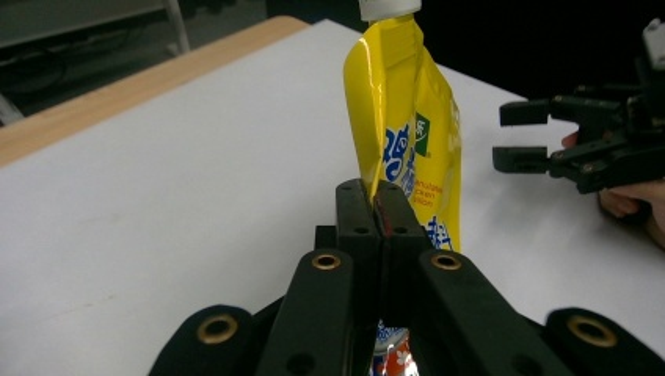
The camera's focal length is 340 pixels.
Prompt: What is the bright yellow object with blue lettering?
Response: A flexible packaging pouch

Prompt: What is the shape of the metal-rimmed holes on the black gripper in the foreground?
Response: The metal-rimmed holes are round.

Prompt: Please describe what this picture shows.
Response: A black robotic gripper holds a yellow pouch with a white cap above a white tabletop, while another black gripper and part of a person's hand are visible on the right.

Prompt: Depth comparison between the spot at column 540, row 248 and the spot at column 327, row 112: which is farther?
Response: the spot at column 327, row 112

